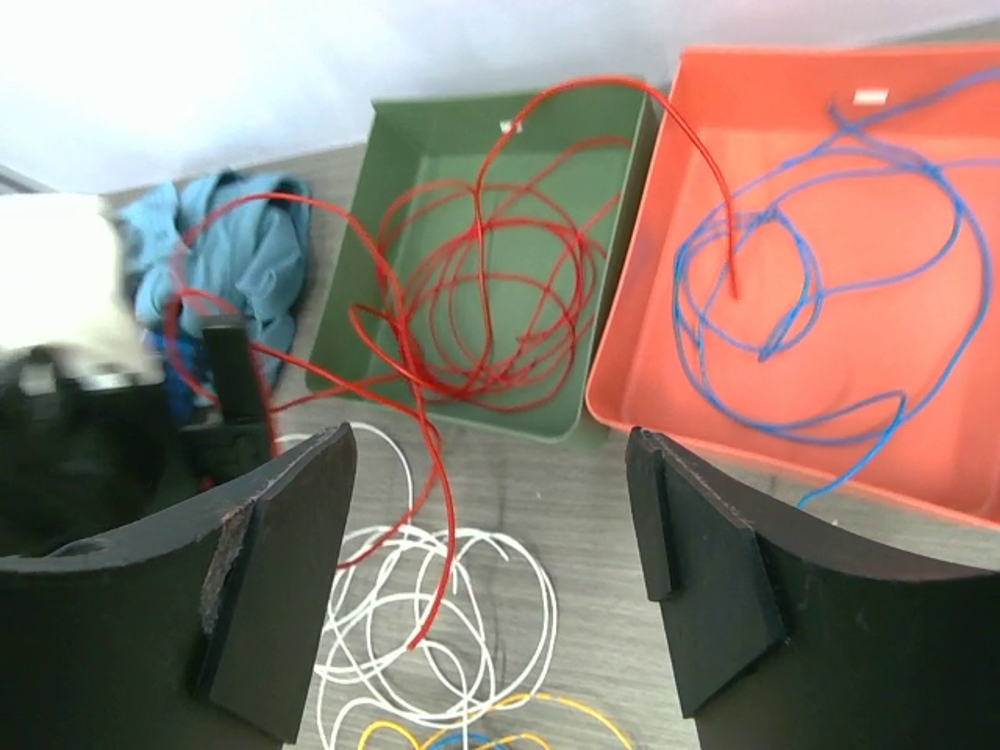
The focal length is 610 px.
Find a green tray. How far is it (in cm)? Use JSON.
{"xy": [407, 142], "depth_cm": 43.3}
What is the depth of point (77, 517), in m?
0.177
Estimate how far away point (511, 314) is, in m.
0.394
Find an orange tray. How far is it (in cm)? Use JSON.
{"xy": [625, 369], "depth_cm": 34.2}
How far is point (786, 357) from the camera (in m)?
0.319
